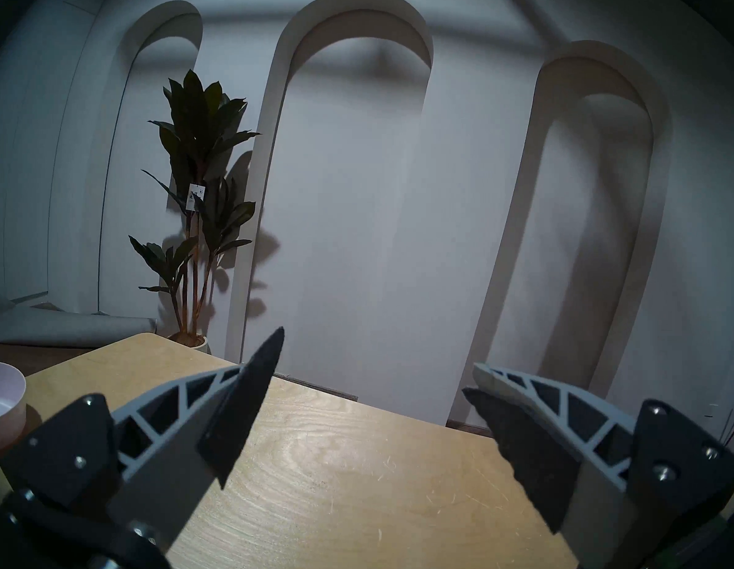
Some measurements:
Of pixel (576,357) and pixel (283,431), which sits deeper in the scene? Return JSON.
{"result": "pixel (576,357)"}
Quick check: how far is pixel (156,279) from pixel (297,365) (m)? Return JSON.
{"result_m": 1.11}
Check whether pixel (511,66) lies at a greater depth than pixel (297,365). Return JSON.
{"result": false}
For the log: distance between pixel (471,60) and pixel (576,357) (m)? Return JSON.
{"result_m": 1.65}
